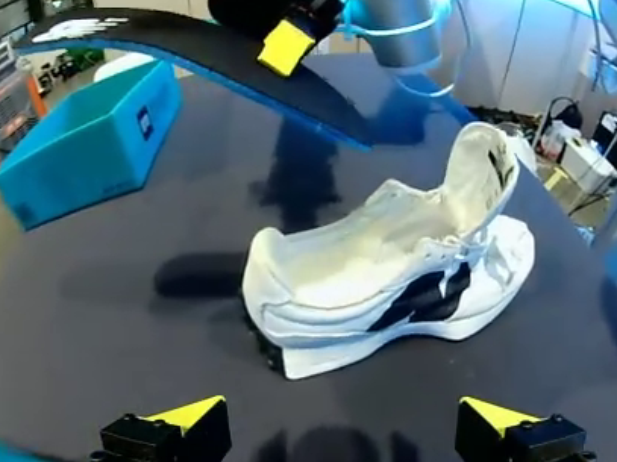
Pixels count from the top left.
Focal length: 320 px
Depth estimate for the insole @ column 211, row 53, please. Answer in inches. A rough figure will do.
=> 5 inches
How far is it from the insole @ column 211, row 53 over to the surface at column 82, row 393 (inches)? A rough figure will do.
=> 13 inches
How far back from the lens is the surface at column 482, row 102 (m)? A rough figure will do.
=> 2.21 meters
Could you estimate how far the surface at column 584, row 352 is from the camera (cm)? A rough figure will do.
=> 23 centimeters
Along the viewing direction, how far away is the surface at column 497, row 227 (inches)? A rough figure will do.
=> 10 inches
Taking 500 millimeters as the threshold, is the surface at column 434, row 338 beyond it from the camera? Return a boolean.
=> false
